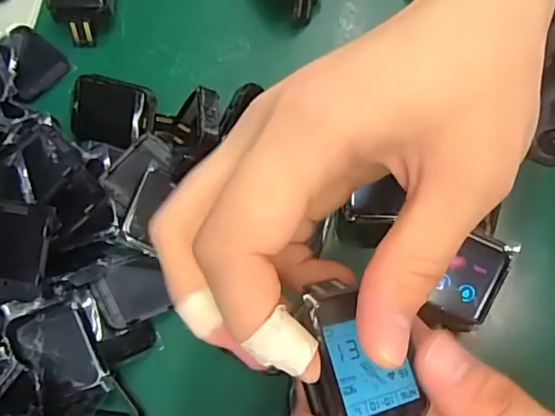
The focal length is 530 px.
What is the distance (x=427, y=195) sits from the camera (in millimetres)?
137

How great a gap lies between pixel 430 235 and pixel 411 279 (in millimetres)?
12

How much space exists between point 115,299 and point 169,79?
0.410 ft

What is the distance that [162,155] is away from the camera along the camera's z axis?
27.1 cm

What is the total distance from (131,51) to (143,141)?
0.214 feet

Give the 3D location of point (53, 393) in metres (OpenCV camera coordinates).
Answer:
(-0.094, 0.078, 0.222)

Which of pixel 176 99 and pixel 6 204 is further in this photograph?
pixel 176 99

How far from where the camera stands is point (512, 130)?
5.32 inches

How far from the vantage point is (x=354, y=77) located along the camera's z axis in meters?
0.134

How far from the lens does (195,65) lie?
0.987ft

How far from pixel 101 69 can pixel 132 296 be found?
0.132 m

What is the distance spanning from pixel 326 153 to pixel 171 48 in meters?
0.205

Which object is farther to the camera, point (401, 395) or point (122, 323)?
point (122, 323)

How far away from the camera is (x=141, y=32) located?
31.1 cm

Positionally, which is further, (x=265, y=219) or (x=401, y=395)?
(x=401, y=395)

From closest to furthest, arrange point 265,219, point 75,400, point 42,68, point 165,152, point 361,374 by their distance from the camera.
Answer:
point 265,219, point 361,374, point 75,400, point 165,152, point 42,68

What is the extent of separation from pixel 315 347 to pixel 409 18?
95 millimetres

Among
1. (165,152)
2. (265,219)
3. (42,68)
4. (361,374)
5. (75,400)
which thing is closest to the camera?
(265,219)

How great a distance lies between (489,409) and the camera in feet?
0.440

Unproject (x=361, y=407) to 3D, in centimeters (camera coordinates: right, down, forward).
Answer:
(2.3, 5.5, 14.1)

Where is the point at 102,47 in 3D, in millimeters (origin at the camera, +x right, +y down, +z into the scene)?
(-94, -85, 307)

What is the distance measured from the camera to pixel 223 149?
15.2cm

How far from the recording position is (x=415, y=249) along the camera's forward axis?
13.7cm
